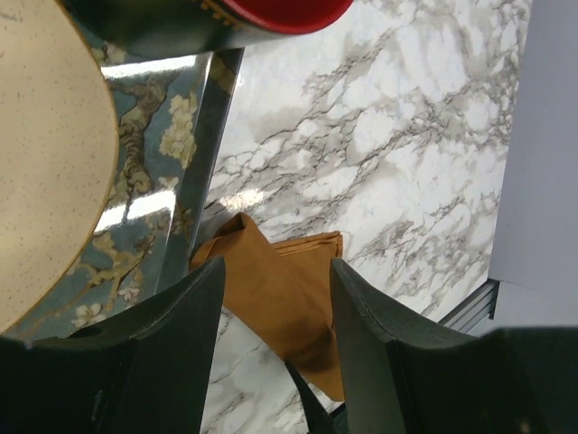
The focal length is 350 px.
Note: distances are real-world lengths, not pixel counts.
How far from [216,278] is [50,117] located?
0.11m

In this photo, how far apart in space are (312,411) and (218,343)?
0.302 feet

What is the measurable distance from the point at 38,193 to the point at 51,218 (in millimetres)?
13

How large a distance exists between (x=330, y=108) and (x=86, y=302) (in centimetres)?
23.8

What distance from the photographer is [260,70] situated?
256 mm

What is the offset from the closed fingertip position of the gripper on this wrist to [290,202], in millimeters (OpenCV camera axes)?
(5, -35, 156)

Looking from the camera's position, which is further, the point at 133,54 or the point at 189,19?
the point at 133,54

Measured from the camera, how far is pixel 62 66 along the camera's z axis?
15.6 centimetres

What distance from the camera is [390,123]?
372 mm

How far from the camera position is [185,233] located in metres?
0.23

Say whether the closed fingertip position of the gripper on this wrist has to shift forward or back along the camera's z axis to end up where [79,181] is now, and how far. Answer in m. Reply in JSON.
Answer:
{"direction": "forward", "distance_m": 0.023}

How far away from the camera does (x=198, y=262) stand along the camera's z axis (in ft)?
0.77

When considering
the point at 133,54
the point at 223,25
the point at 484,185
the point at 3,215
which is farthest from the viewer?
the point at 484,185

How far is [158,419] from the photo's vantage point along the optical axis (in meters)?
0.08

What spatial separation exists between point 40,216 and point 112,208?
42 mm

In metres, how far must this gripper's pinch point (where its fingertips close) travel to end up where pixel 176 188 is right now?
0.11

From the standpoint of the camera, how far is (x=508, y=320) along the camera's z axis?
0.74m

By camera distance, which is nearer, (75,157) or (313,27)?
(313,27)

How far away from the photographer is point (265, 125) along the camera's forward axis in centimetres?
27.0

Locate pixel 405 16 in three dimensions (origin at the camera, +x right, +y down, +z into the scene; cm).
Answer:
(11.4, -20.3, 34.7)

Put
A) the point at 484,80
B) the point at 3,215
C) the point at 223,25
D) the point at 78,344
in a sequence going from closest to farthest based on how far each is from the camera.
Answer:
the point at 78,344 < the point at 223,25 < the point at 3,215 < the point at 484,80

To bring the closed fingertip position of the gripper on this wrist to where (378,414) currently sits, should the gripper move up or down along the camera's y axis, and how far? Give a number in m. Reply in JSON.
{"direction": "down", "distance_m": 0.020}

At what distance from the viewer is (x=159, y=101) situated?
0.688 feet

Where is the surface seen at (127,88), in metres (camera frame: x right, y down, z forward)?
(-0.091, -0.074, 0.196)

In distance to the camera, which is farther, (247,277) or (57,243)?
(247,277)

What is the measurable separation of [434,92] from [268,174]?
0.26 meters

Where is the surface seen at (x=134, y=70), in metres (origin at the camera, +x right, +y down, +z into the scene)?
(-0.088, -0.084, 0.196)
